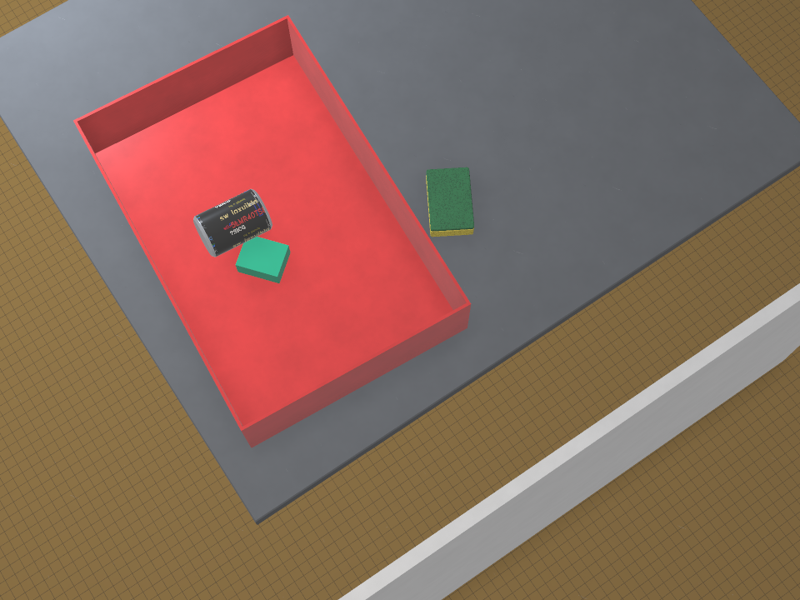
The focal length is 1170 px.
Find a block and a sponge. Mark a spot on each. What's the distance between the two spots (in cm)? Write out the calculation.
Block: at (263, 259), depth: about 192.1 cm
Sponge: at (449, 202), depth: about 195.8 cm
Difference in the image plane: about 32.3 cm
Depth difference = 195.8 - 192.1 = 3.7 cm
Straight-line distance = sqrt(difference in the image plane^2 + depth difference^2) = sqrt(32.3^2 + 3.7^2) = 32.5 cm
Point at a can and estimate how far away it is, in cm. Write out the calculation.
Pixel: (232, 222)
Edge pixels: (201, 238), (264, 206)
Size in the image = sqrt((264 - 201)^2 + (238 - 206)^2) = 71 px
Actual size: about 11.3 cm
Distance from the camera = focal length * actual size / size in the image = 1170 * 11.3 / 71 = 186.2 cm
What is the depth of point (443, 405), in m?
2.607
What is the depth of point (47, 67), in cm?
208.4
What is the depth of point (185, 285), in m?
1.941
